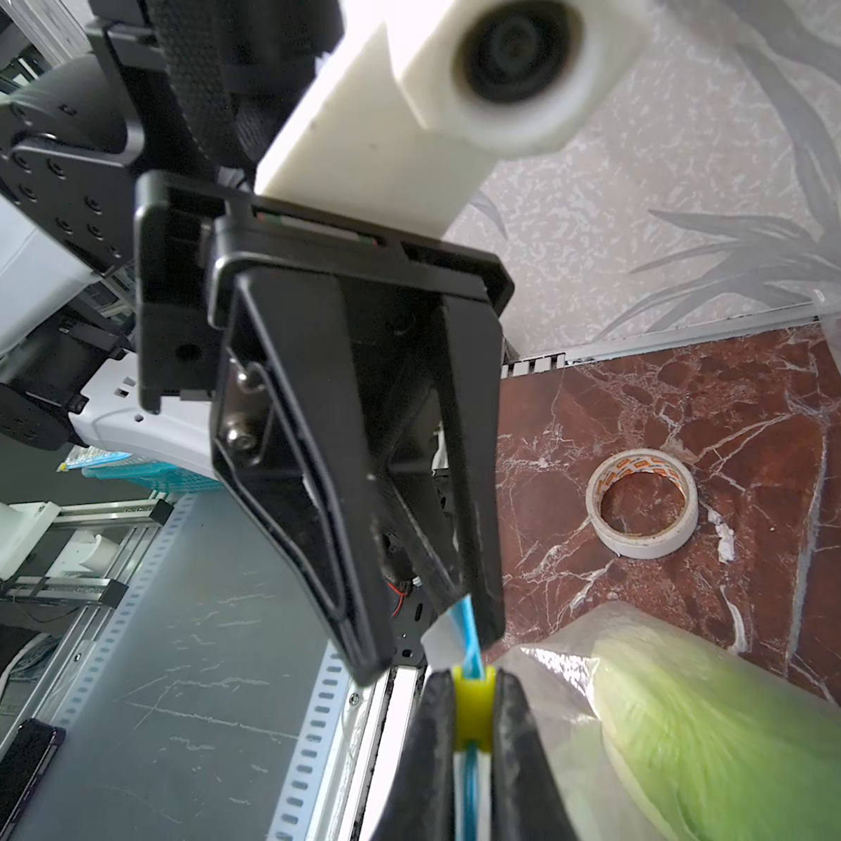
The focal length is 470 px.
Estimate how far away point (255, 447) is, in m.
0.128
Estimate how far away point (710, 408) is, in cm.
46.7
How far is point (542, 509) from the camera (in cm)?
47.5
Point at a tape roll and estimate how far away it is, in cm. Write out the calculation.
Pixel: (645, 547)
Opposite edges: (641, 449), (641, 558)
Span in the image = 558 - 449 = 109 px
True span ~ 9.7 cm
Depth = focal length * true span / span in the image = 470 * 9.7 / 109 = 41.8 cm
